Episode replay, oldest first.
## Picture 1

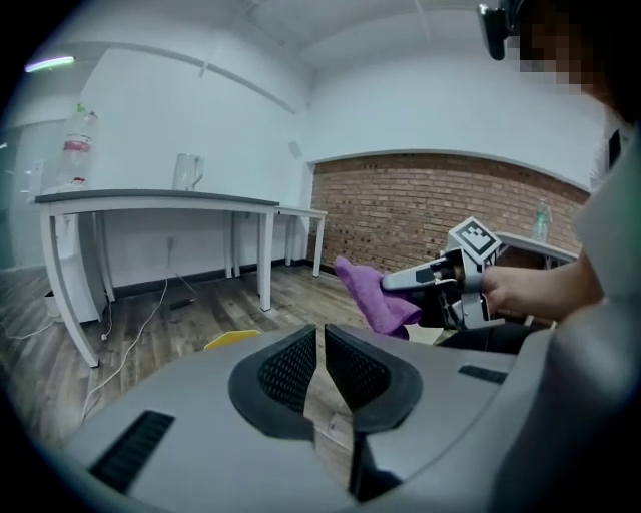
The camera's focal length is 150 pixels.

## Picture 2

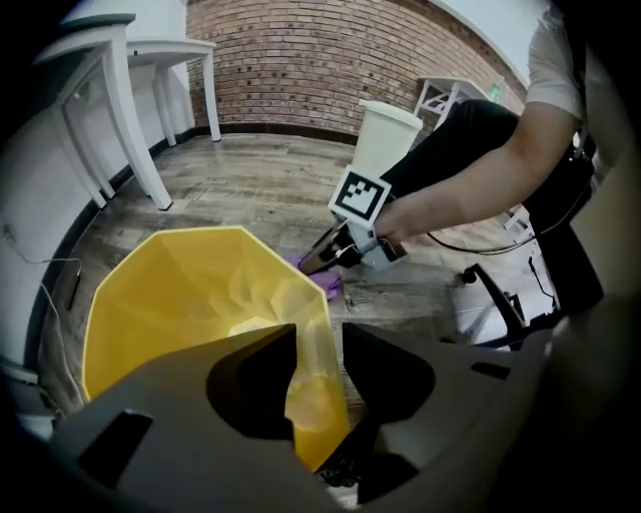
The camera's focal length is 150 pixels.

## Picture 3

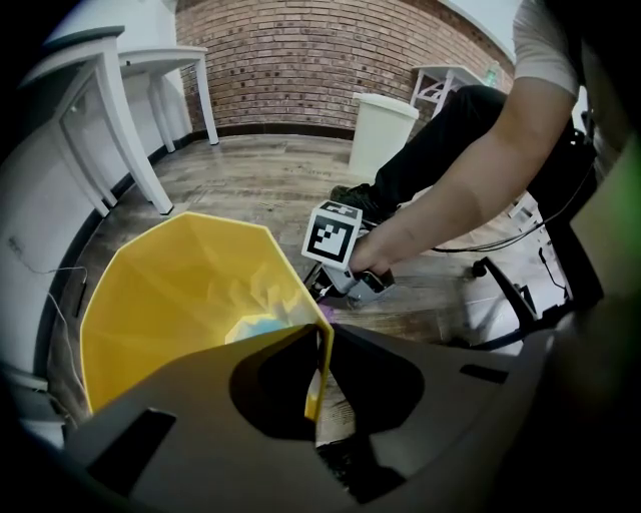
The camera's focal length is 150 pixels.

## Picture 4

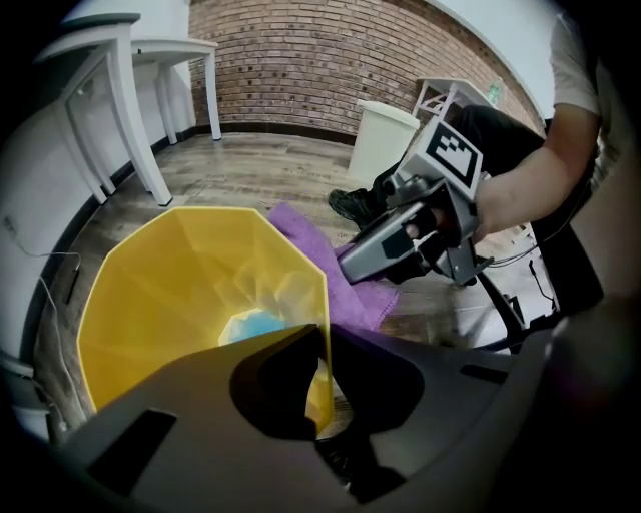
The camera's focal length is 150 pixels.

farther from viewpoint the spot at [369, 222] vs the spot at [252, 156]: the spot at [252, 156]
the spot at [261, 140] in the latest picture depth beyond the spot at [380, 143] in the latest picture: 0.33 m
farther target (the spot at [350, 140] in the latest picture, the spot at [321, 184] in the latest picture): the spot at [350, 140] in the latest picture
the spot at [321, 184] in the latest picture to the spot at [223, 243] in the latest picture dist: 0.66 m
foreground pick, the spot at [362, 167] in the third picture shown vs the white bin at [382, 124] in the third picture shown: the white bin at [382, 124] in the third picture shown
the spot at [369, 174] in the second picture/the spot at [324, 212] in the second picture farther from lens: the spot at [324, 212] in the second picture
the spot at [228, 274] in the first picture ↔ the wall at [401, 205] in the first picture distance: 1.89 m
